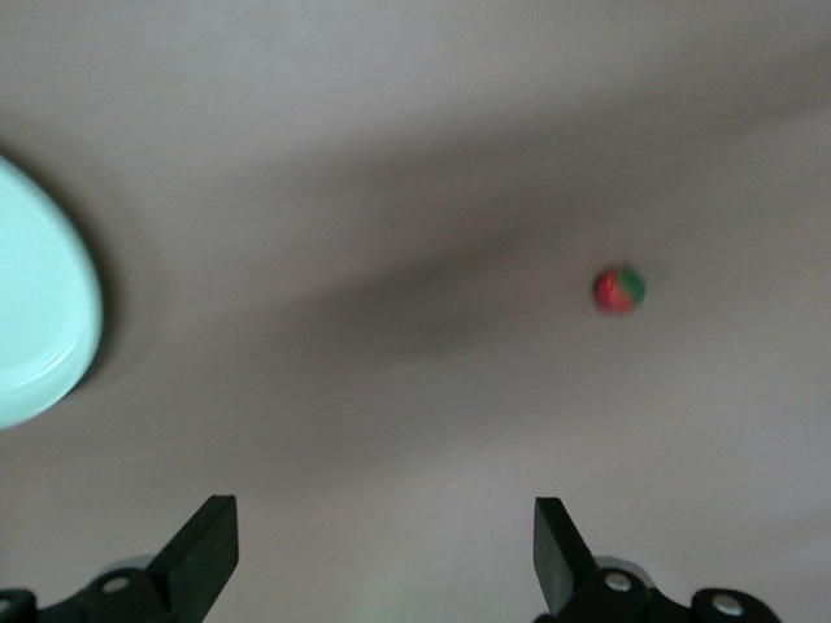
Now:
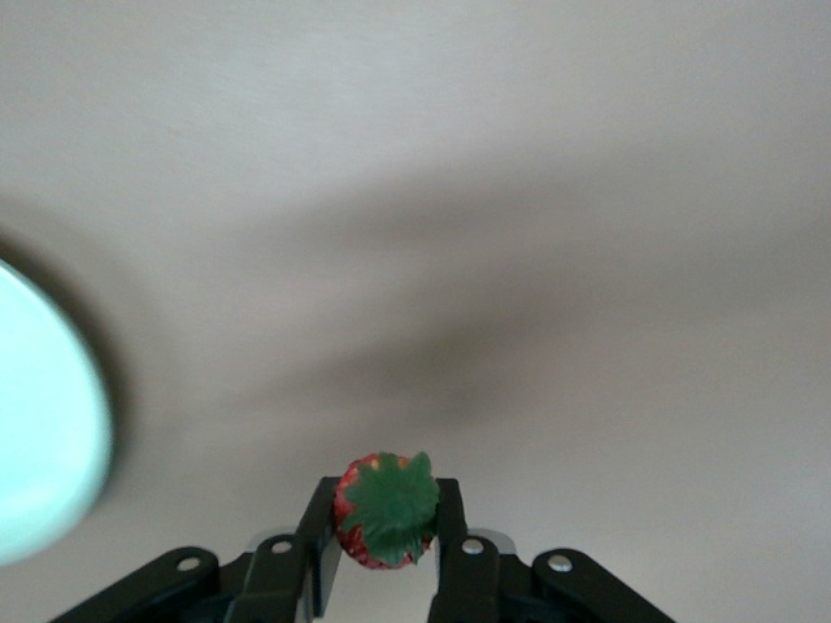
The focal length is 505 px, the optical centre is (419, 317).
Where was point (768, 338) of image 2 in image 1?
[653, 243]
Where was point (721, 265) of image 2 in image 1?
[615, 181]
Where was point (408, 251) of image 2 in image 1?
[356, 162]
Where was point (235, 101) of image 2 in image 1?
[206, 25]
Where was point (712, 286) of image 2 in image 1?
[608, 198]
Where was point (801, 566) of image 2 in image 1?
[677, 433]
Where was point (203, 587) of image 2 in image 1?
on the gripper
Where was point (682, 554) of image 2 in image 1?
[584, 424]
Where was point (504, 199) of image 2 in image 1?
[436, 119]
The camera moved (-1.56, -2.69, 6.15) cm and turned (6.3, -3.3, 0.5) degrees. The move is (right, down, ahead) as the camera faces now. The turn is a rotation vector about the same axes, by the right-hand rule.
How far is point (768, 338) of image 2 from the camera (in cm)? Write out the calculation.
In image 1: (653, 243)
Lens distortion: small
Without the rotation = (653, 243) rotated by (-6.3, 3.3, -0.5) degrees = (686, 296)
Disparity in x = 686 - 768 = -82 px
Pixels from centre = 686 - 419 = 267 px
Depth = (focal length · move right - pixels from centre · move ahead) / disparity = (505 · (-1.56) - 267 · 6.15) / (-82) = (-787.8 - 1642.05) / (-82) = -2429.85 / (-82) = 29.6 cm
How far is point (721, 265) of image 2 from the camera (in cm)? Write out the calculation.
In image 1: (615, 181)
Lens distortion: small
Without the rotation = (615, 181) rotated by (-6.3, 3.3, -0.5) degrees = (643, 235)
Disparity in x = 643 - 721 = -78 px
Pixels from centre = 643 - 419 = 224 px
Depth = (focal length · move right - pixels from centre · move ahead) / disparity = (505 · (-1.56) - 224 · 6.15) / (-78) = (-787.8 - 1377.6) / (-78) = -2165.4 / (-78) = 27.8 cm
